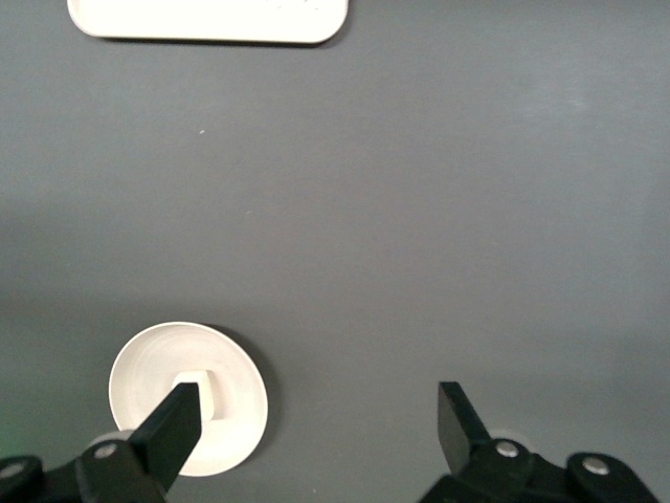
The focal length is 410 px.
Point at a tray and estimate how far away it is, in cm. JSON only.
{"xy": [209, 19], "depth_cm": 44.1}
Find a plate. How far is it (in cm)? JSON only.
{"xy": [236, 430], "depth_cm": 50.3}
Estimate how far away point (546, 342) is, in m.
0.465
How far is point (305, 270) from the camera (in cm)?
47.7
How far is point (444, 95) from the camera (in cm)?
43.4
